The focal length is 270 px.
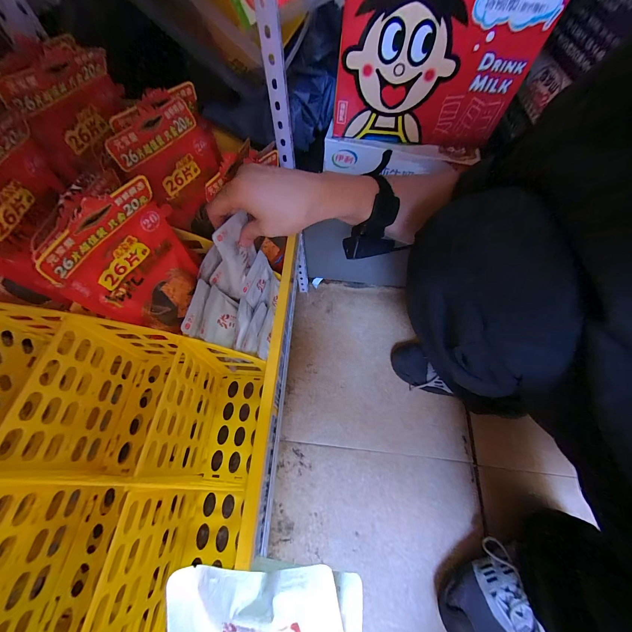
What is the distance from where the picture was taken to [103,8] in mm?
348

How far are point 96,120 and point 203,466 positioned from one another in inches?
18.30

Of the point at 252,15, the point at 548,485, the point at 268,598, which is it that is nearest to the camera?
the point at 268,598

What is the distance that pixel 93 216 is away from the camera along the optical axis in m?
0.23

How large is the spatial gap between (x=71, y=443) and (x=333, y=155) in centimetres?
54.9

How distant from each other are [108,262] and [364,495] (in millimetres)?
564

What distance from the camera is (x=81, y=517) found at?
1.004 ft

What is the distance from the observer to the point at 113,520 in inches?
12.08

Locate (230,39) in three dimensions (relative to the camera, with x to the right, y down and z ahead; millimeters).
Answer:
(-106, -341, 336)

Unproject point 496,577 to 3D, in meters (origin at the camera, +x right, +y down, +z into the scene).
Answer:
(0.279, 0.405, 0.420)

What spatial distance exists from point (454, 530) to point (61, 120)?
0.83 meters

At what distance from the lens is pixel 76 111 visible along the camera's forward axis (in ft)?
1.02

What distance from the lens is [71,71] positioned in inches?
11.24

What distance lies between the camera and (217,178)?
1.182ft

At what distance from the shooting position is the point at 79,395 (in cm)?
30.6

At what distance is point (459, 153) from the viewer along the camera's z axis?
0.46m

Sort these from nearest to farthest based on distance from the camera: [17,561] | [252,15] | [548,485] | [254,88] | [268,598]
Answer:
[268,598]
[17,561]
[252,15]
[254,88]
[548,485]

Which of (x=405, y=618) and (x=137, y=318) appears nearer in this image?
(x=137, y=318)

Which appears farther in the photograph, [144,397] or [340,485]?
[340,485]

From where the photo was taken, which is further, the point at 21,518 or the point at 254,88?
the point at 254,88

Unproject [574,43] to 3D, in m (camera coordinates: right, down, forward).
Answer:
(0.321, -0.338, 0.337)

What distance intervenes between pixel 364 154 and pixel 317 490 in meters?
0.63

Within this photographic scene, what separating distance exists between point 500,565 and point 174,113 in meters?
0.80
